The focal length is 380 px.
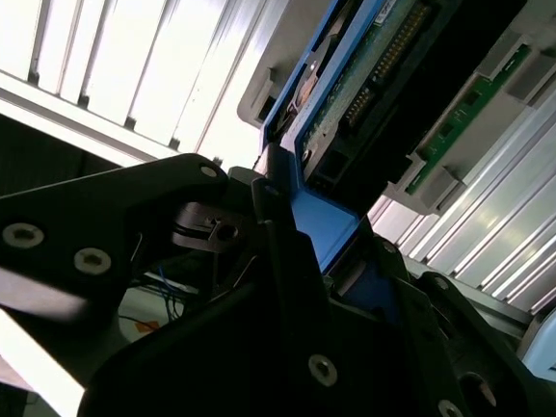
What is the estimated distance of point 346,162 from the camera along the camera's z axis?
0.124 m

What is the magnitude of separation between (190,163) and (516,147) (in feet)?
1.079

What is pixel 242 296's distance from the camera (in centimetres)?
8.2

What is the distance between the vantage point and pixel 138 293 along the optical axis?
1326 millimetres

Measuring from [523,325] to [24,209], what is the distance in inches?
20.83

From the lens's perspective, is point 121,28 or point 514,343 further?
point 514,343

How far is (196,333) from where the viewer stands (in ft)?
0.227

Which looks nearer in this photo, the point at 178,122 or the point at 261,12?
the point at 261,12

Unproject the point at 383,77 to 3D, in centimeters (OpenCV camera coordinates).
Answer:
(3.2, -3.9, 11.4)

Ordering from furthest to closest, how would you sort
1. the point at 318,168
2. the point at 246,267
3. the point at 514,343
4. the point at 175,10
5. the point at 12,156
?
the point at 12,156 > the point at 514,343 > the point at 175,10 > the point at 318,168 > the point at 246,267

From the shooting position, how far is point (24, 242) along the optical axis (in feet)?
0.220

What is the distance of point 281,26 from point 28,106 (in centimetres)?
21.9

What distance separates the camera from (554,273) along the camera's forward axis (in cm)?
40.8

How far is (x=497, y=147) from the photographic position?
0.335m

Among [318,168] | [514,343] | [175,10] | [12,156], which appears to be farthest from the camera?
[12,156]

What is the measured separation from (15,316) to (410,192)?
30.2cm

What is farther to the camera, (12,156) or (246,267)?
(12,156)

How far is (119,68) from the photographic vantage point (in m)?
0.301

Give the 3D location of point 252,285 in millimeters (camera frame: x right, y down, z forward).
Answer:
(-6, 17, 86)

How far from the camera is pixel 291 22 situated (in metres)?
0.278

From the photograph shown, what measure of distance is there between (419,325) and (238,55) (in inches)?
10.34

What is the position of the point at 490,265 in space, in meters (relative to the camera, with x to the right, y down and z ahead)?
(0.227, 0.061, 0.402)

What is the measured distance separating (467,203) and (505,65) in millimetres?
135
